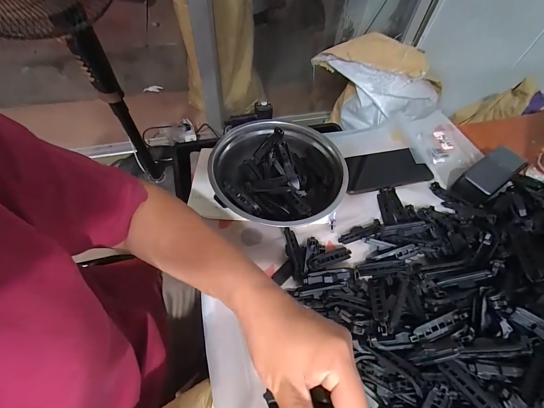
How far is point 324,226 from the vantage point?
421 millimetres

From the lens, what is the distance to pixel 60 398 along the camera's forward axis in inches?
6.69

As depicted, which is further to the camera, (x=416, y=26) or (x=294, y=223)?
(x=416, y=26)

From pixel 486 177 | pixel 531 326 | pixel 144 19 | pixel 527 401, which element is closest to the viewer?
pixel 527 401

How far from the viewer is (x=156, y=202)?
0.937 feet

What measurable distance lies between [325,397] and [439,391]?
0.532 feet

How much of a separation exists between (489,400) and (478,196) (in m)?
0.28

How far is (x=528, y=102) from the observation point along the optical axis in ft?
2.12

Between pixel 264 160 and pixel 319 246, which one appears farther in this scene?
pixel 264 160

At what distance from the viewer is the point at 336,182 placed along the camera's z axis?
40.7 cm

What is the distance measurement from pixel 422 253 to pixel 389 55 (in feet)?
2.80

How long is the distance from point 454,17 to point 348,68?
1.242 ft

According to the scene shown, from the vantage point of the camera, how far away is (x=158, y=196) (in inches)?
11.56

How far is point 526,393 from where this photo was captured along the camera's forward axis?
25.8 centimetres

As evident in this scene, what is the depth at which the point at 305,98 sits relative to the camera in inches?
51.67

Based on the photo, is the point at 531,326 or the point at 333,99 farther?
the point at 333,99

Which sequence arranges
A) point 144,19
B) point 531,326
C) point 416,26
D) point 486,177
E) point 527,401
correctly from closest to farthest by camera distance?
1. point 527,401
2. point 531,326
3. point 486,177
4. point 416,26
5. point 144,19

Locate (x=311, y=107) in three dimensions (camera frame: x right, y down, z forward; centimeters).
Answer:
(19.5, -47.8, 134.1)

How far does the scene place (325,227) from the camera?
42.0cm

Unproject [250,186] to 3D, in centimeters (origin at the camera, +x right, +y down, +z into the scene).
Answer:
(-3.3, -2.6, 40.9)

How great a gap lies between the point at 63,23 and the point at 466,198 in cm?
88.0

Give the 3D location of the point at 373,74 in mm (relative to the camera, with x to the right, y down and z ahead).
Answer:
(381, -487, 1017)

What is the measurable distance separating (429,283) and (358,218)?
0.13 metres
